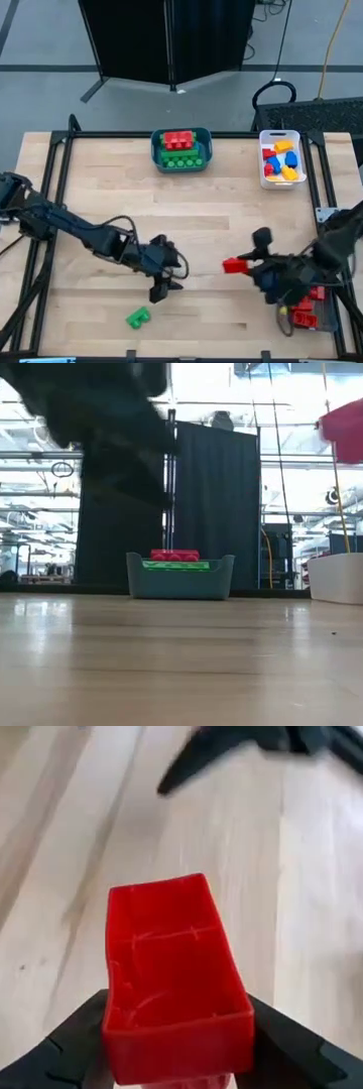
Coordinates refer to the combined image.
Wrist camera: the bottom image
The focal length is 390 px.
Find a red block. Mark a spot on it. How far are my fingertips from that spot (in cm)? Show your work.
Where the fingertips would meet: at (175, 1005), depth: about 10.9 cm
Red block: at (177, 990), depth: about 8.9 cm
Ahead = object depth - fingertip depth = 8.9 - 10.9 = -2.0 cm
Right of the fingertips: about -0.1 cm
Down from the fingertips: about -0.7 cm
Straight-line distance = sqrt(ahead^2 + right^2 + down^2) = sqrt((-2.0)^2 + (-0.1)^2 + (-0.7)^2) = 2.1 cm
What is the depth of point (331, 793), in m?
0.553
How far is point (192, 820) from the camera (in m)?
0.385
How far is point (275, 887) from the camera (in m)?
0.410
